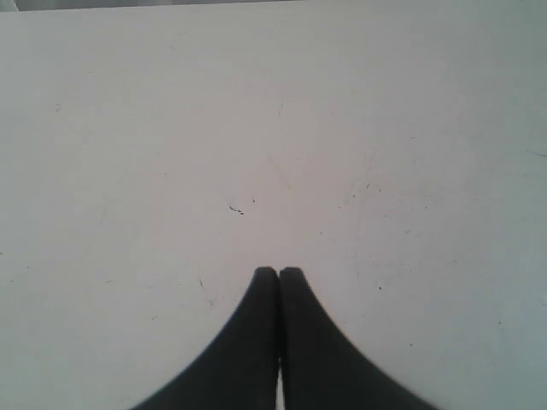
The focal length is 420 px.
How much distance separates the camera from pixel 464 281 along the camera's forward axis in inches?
10.09

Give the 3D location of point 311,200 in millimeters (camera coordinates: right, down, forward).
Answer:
(30, 11, 318)

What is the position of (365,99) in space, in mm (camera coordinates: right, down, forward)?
(95, -88, 427)

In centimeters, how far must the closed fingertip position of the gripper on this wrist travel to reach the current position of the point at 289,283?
1.7

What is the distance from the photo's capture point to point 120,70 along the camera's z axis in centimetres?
50.1

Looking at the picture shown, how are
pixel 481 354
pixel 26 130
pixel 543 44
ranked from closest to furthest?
pixel 481 354 → pixel 26 130 → pixel 543 44

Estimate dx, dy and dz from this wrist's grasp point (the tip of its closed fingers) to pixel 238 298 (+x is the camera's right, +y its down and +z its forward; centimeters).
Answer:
(-2.2, 3.6, 13.5)

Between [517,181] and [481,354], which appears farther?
[517,181]

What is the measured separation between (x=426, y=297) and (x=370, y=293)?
32 mm

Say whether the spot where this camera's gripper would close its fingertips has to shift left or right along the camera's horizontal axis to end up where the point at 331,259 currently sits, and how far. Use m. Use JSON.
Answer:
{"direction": "right", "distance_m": 0.037}

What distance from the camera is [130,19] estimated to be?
24.62 inches

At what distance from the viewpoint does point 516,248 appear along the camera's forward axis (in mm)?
270

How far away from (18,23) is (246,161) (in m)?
0.499

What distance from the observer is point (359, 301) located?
249mm

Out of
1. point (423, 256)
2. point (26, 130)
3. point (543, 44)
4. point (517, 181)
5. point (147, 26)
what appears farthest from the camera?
point (147, 26)

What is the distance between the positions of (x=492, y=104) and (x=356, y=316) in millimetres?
279

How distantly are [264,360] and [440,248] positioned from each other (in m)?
0.232

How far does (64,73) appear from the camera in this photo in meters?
0.499

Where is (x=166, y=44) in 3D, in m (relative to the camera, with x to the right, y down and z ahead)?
(-0.137, -0.184, 0.550)

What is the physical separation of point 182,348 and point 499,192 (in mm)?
246

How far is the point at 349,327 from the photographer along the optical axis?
23.7cm

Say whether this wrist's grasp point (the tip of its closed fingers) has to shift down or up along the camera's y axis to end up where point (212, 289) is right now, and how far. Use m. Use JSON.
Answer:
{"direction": "down", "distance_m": 0.032}

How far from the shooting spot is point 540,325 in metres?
0.233

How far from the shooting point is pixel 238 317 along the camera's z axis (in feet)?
0.291

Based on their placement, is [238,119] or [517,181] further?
[238,119]

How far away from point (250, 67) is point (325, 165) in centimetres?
19.7

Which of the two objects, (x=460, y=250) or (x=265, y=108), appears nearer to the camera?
(x=460, y=250)
